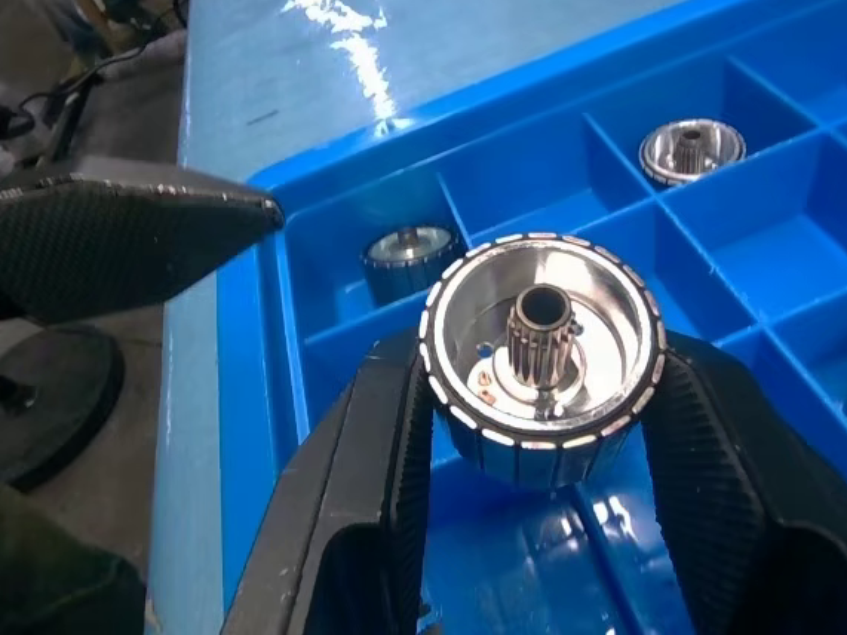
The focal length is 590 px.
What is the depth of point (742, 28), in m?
0.192
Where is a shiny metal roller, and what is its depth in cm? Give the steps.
Position in the image: (542, 356)
Edge pixels: (511, 236), (582, 478)
Apparent size = sqrt((582 - 511)**2 + (478 - 236)**2) = 252 px
Real size ~ 3.9 cm
Distance = focal length * real size / apparent size = 590 * 3.9 / 252 = 9.1 cm
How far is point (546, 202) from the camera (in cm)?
21.1
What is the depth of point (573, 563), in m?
0.144
